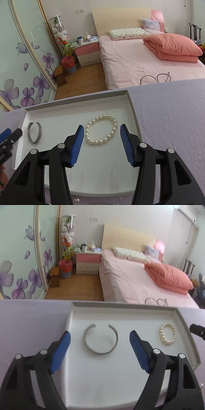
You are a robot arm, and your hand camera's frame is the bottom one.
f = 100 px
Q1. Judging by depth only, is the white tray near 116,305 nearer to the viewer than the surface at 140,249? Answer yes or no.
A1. Yes.

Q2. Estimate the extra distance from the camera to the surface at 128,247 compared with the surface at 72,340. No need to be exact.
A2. About 149 centimetres.

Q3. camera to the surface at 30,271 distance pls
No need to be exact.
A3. About 84 centimetres.

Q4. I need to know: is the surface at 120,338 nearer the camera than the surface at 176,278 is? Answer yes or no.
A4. Yes.

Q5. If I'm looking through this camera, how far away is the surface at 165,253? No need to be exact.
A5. About 180 centimetres.

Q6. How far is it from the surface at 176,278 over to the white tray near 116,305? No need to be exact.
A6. About 120 centimetres.

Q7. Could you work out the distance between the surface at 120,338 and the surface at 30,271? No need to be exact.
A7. About 118 centimetres.

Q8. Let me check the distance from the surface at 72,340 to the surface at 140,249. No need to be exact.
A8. About 221 centimetres.

